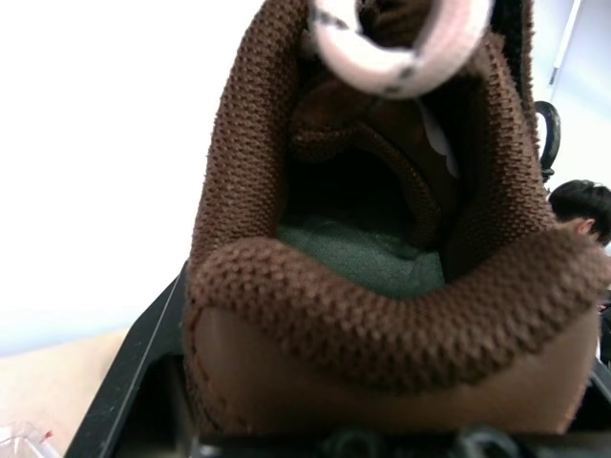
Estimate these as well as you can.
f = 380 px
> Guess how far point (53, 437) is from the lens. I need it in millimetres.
The depth is 378 millimetres.
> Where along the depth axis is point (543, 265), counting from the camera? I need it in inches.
That's 2.2 inches.
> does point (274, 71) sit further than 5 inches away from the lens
No.
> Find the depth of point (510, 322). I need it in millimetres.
That's 53 millimetres.
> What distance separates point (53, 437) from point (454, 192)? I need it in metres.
About 0.471 metres.
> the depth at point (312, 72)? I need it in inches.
Its depth is about 2.5 inches.
